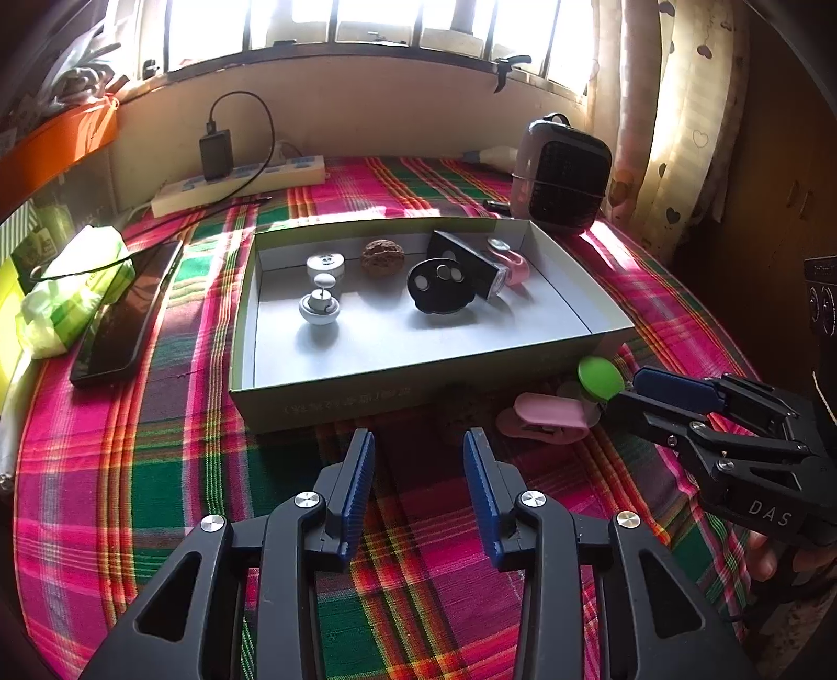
How wide should I open the fingers to get around the walnut in cm? Roughly is fine. Leave out the unit. 3
Give the depth of the black disc relative to the camera. Give it in cm. Roughly is fine. Leave out the unit. 21
